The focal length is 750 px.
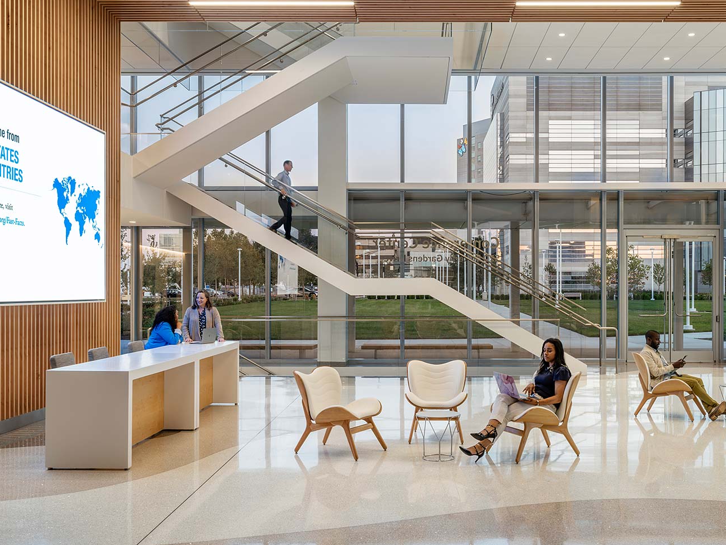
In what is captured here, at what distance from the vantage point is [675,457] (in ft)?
23.5

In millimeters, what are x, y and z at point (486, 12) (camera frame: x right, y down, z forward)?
(1595, -3353, 9452)

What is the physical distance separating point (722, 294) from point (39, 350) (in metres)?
13.5

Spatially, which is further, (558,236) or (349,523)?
(558,236)

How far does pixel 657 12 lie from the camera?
951 centimetres

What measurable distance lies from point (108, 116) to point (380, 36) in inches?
170

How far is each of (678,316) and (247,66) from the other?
34.1 feet

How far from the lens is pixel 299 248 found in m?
14.1

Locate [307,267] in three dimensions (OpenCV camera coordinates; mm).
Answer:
(-1030, -107, 14160)

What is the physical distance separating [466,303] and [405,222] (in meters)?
2.82

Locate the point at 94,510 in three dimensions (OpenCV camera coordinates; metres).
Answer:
(-1.93, 1.71, 5.62)

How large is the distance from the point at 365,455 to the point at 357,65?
702 cm

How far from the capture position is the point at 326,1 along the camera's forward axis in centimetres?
917

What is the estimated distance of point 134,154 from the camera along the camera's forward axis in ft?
40.5

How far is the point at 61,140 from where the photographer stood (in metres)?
8.58

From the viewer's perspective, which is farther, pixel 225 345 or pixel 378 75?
pixel 378 75

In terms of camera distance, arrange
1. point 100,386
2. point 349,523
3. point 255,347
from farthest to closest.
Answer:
point 255,347, point 100,386, point 349,523

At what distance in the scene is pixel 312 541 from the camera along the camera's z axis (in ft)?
16.0

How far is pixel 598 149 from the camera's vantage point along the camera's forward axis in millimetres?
16126

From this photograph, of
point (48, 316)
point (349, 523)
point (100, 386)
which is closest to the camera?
point (349, 523)

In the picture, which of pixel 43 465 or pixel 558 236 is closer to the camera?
pixel 43 465

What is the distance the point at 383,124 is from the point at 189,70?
452 cm

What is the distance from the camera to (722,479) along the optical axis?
6.32 m
